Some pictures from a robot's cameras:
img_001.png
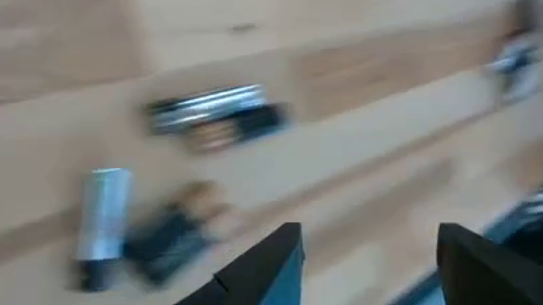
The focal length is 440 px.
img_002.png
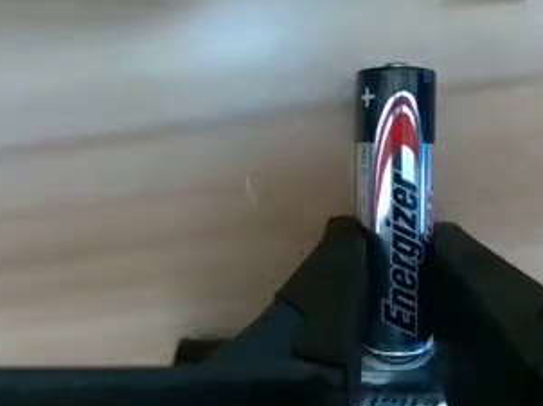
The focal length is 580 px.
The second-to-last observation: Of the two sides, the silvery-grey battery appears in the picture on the left.
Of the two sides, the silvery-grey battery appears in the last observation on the right.
